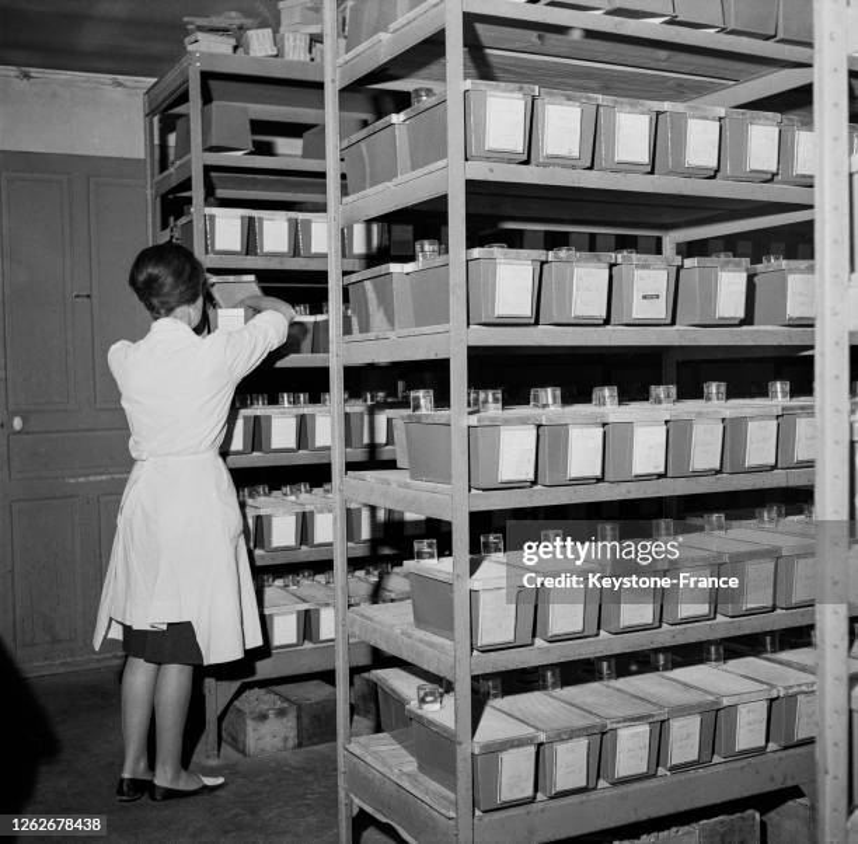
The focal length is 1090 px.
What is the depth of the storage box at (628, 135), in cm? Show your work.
Opposite edges: (624, 99), (624, 172)
True size ≈ 20.5 cm
Apparent size = 172 − 99 = 73 px
Distance = focal length × true size / apparent size = 1090 × 20.5 / 73 = 306.1 cm
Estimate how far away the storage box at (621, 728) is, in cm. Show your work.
Opposite edges: (551, 694), (655, 774)
True size ≈ 37.1 cm
Apparent size = √((655 − 551)² + (774 − 694)²) = 131 px
Distance = focal length × true size / apparent size = 1090 × 37.1 / 131 = 308.7 cm
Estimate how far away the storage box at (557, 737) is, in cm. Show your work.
Opposite edges: (495, 700), (595, 786)
True size ≈ 36.2 cm
Apparent size = √((595 − 495)² + (786 − 700)²) = 132 px
Distance = focal length × true size / apparent size = 1090 × 36.2 / 132 = 298.9 cm
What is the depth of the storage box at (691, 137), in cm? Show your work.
Opposite edges: (687, 106), (687, 177)
True size ≈ 20.7 cm
Apparent size = 177 − 106 = 71 px
Distance = focal length × true size / apparent size = 1090 × 20.7 / 71 = 317.8 cm
